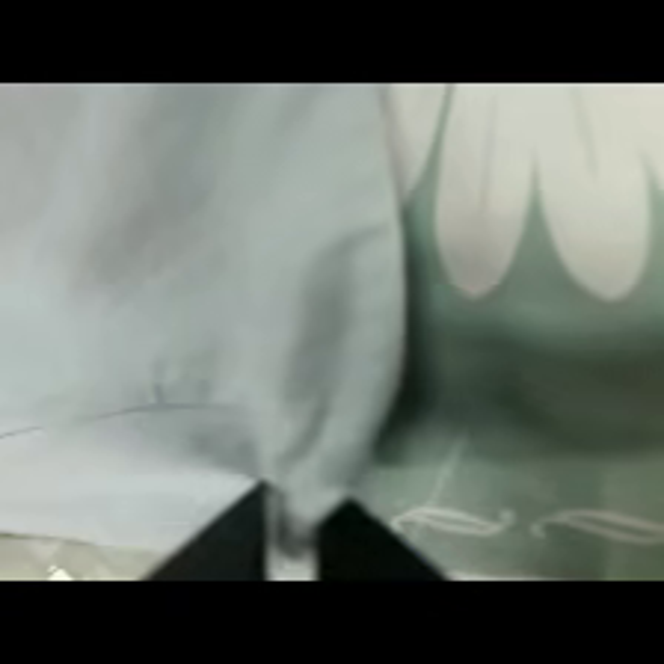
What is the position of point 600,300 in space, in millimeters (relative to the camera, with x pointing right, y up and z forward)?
(55, 12, 120)

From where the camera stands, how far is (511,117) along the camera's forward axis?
0.340ft

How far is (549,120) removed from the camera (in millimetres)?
102

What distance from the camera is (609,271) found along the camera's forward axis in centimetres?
11.5

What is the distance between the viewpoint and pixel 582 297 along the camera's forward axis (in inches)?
4.75

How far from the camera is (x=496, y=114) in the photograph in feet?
0.34

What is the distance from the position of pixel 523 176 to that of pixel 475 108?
0.54 inches

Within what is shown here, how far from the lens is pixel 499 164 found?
0.11 metres

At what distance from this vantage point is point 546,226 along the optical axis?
0.11 m

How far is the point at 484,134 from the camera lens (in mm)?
107

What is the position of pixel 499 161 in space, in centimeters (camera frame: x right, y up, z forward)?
(3.4, 3.3, 10.9)

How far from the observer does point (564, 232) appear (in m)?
0.11

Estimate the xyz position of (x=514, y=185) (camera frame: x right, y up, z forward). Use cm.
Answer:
(3.7, 3.0, 11.1)
